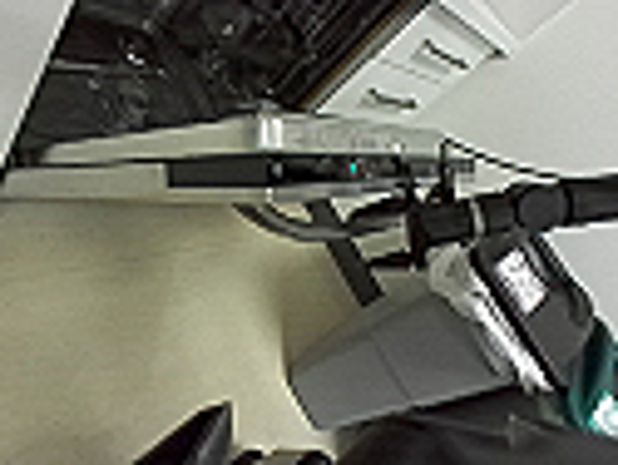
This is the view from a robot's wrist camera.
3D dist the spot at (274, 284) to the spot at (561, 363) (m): 0.831
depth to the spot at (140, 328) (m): 1.035
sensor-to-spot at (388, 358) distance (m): 1.072
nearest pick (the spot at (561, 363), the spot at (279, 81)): spot at (561, 363)
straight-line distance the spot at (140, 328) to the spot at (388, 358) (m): 0.585
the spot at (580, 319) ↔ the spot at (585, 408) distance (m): 0.204
